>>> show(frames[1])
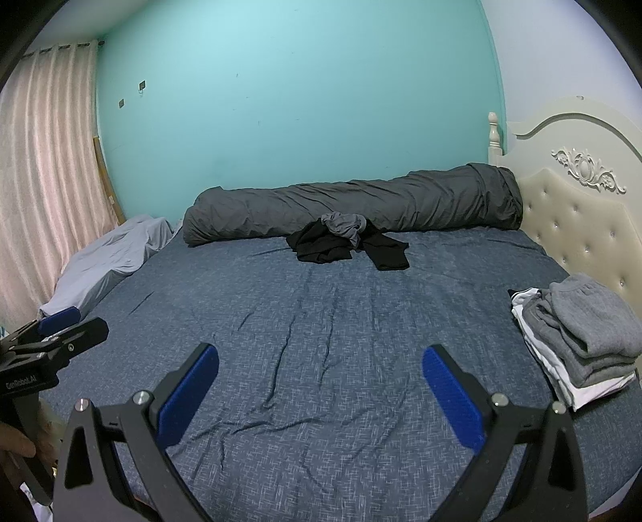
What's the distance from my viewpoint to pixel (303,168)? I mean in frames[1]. 126.2 cm
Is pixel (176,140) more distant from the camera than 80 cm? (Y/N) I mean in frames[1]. Y
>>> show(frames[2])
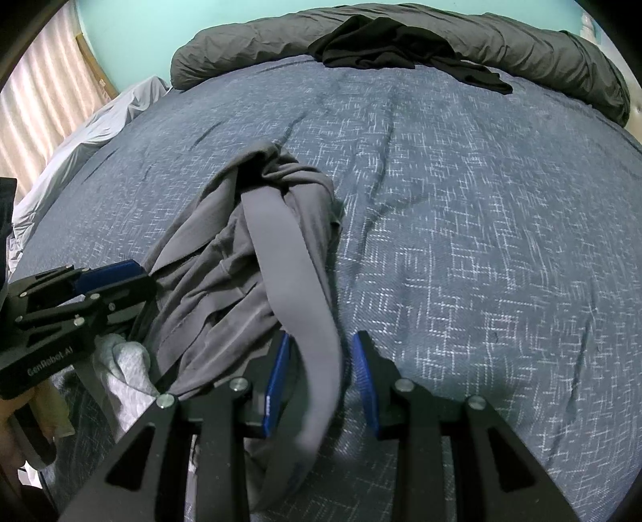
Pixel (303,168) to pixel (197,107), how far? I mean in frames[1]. 80.7 cm
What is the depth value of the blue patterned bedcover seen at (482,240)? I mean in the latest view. 13.3 cm
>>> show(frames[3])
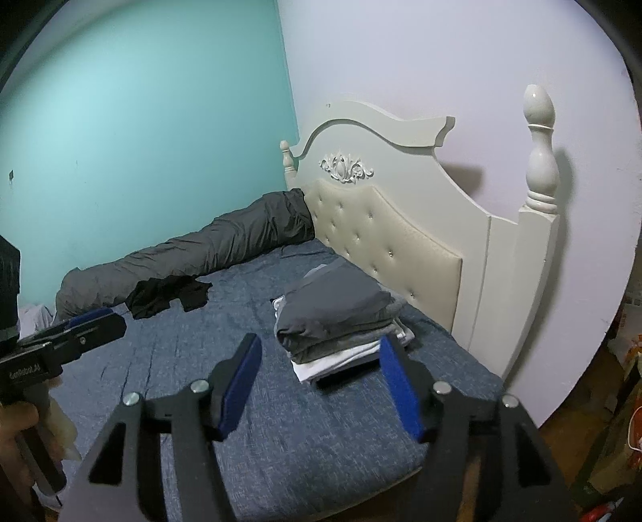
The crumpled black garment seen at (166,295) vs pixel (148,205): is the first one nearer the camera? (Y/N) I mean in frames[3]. Y
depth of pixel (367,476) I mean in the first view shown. 30.3 cm
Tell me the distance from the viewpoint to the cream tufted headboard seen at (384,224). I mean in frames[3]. 66.8 cm
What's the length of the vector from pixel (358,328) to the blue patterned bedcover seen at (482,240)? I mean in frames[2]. 9.8 cm
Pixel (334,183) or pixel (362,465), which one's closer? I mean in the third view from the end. pixel (362,465)
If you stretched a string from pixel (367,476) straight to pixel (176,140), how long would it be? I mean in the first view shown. 183.7 cm
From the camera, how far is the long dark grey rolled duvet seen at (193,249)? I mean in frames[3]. 118.2 cm
